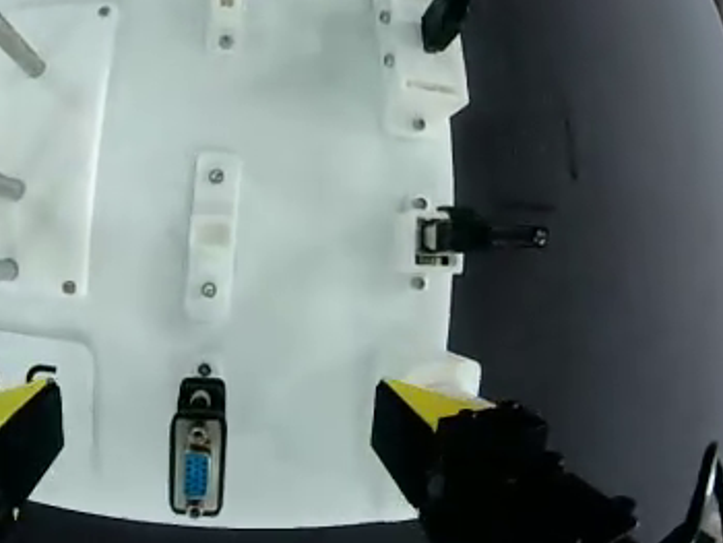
Which has the larger depth value, the point at (x=364, y=65) or the point at (x=158, y=102)?
Answer: point at (x=364, y=65)
Determine the distance from the point at (x=364, y=65) to the point at (x=564, y=23). [centimetres] Number only.
Answer: 15.0
How far away from the viewer does the point at (x=292, y=38) sit? [centimetres] Number only.
Answer: 15.5
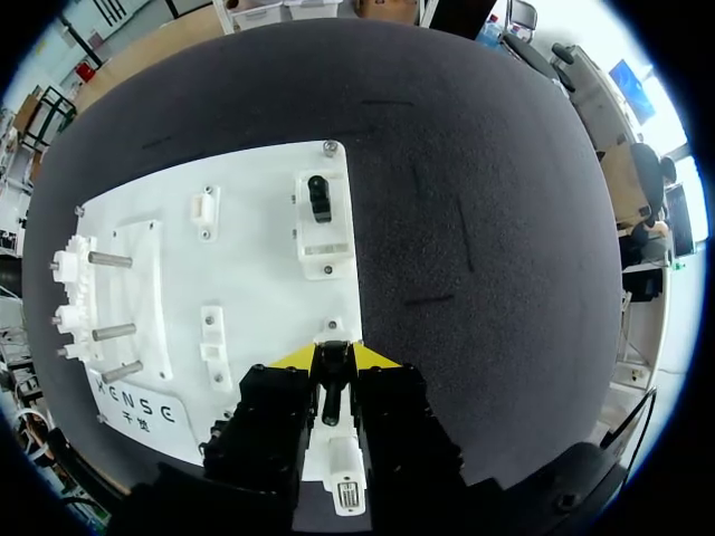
Determine the distance from the point at (x=178, y=373) to the point at (x=461, y=415). [centimetres] Number only.
Answer: 22.0
How far away from the viewer does the point at (x=244, y=162) sit? [centimetres] Number only.
Answer: 14.3
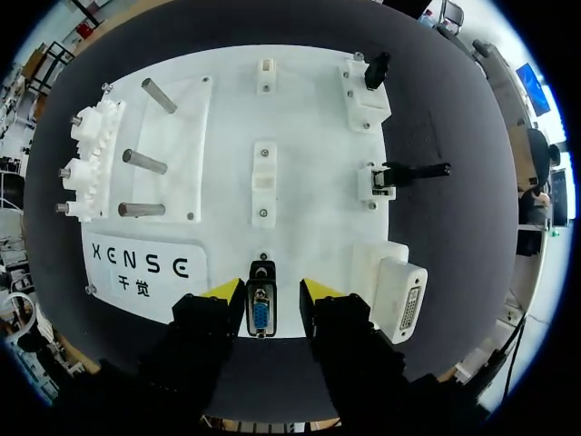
Determine the distance from the point at (x=167, y=258) to the point at (x=422, y=213). [centimetres] Number only.
Answer: 22.0
How far away from the viewer does the point at (x=167, y=258) sit? [centimetres] Number only.
Answer: 12.5
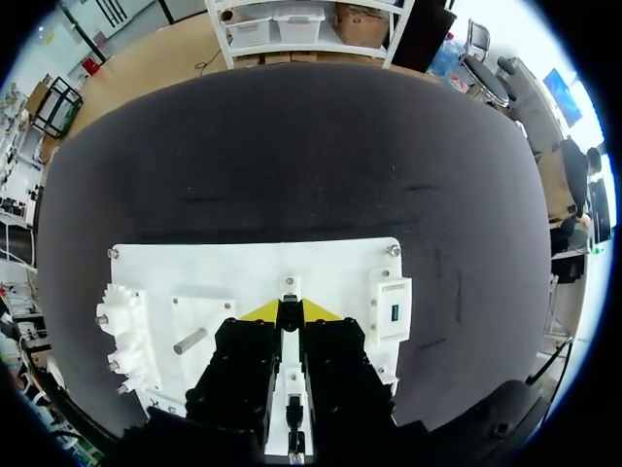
Determine the distance from the point at (x=412, y=120) to the point at (x=329, y=223). [centimetres] Number only.
Answer: 16.1
How far away from the viewer does the point at (x=262, y=239) sit? [centimetres] Number only.
Answer: 16.8
